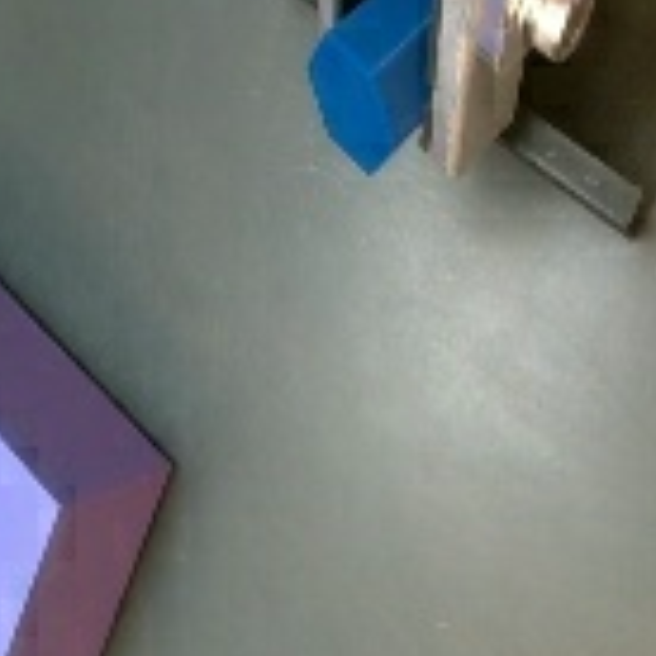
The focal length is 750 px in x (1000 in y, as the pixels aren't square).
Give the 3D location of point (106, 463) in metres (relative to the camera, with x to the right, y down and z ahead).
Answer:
(-0.065, 0.029, 0.226)

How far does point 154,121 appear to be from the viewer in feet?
0.83

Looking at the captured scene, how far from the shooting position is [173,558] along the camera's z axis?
0.826 ft

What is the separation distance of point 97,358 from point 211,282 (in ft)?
0.16

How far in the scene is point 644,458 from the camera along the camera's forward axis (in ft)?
0.63

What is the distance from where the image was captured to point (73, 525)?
21.0 centimetres

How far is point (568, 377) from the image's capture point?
7.85 inches

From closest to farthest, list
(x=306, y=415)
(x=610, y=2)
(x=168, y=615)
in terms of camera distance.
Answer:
1. (x=610, y=2)
2. (x=306, y=415)
3. (x=168, y=615)

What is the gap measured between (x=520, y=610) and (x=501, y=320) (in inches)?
2.33

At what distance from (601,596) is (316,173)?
0.12 m

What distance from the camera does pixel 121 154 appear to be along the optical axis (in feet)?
0.84

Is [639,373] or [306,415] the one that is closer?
[639,373]

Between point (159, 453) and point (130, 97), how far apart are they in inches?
3.59

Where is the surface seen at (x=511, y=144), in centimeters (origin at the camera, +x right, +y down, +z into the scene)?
(4.0, -3.0, 15.8)

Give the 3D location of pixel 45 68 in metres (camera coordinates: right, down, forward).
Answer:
(-0.103, -0.071, 0.271)

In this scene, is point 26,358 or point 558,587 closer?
point 558,587

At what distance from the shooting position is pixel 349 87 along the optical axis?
0.457 feet

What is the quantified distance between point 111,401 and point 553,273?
148 millimetres

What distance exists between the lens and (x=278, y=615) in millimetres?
237

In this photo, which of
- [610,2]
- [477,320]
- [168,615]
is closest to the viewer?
[610,2]

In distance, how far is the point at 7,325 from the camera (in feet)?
0.83

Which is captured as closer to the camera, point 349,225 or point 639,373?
point 639,373

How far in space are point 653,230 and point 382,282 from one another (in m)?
0.08
